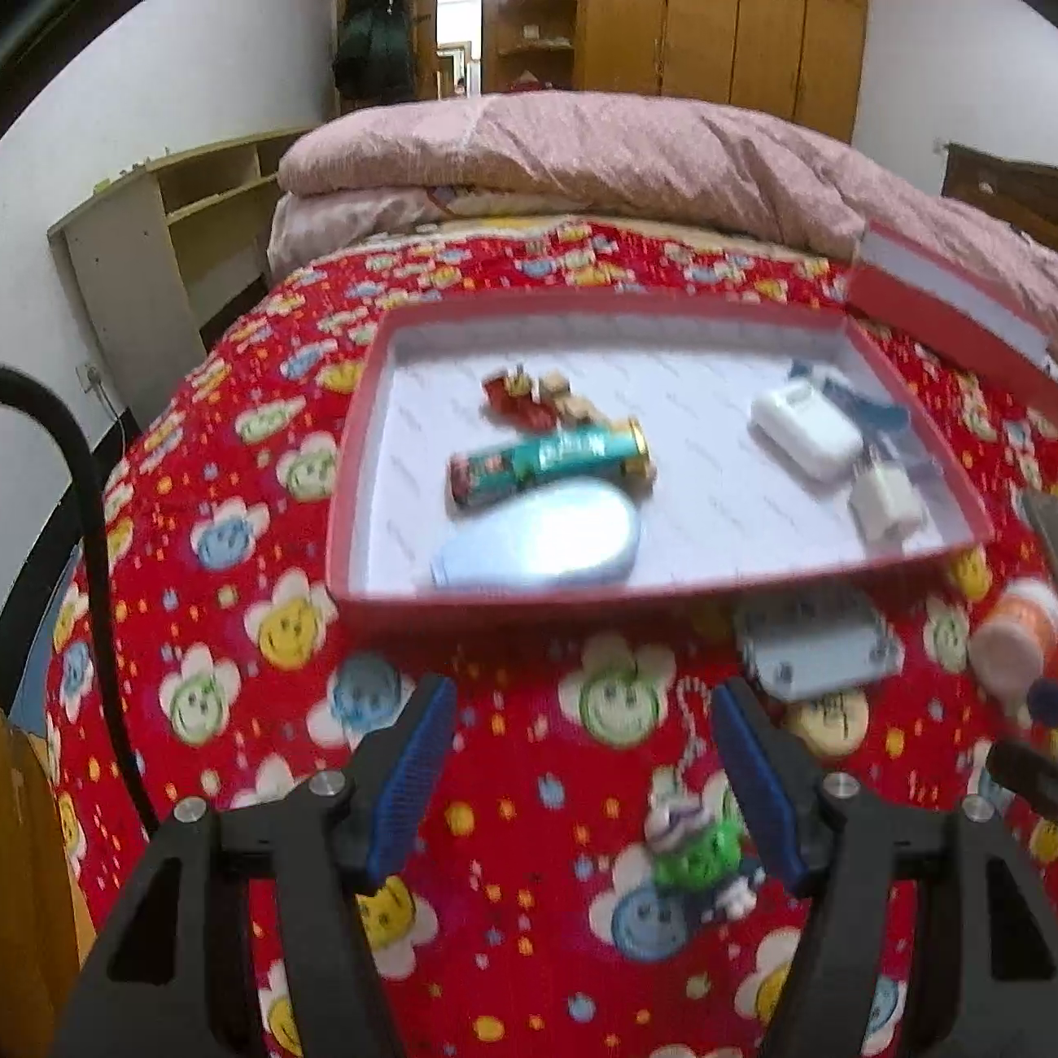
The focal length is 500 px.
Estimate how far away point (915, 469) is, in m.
0.206
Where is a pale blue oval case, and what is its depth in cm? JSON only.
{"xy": [544, 538], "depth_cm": 17.6}
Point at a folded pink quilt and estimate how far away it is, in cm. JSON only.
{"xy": [601, 163], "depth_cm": 53.6}
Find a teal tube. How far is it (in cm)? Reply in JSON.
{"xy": [553, 465], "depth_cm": 18.9}
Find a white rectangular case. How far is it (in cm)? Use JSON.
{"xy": [809, 424], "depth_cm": 21.1}
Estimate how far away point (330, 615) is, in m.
0.169
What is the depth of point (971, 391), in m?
0.322
